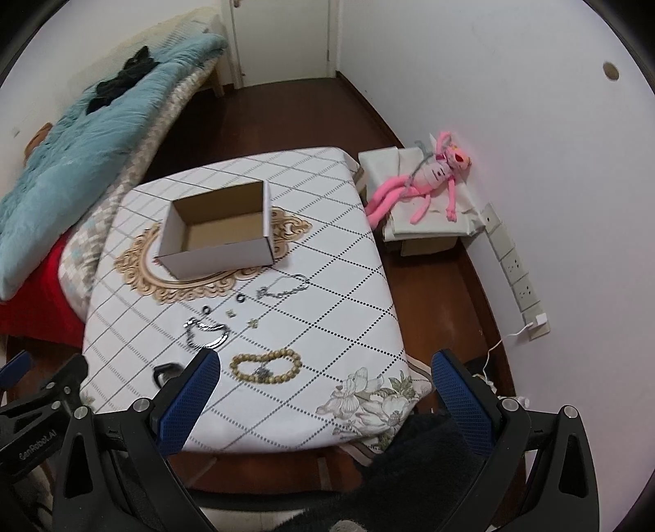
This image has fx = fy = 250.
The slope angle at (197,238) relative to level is 1 degree.
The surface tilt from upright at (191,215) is 8 degrees.
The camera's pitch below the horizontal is 60 degrees.
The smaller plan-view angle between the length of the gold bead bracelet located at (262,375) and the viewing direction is 76 degrees.
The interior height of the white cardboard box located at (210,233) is 7 cm.
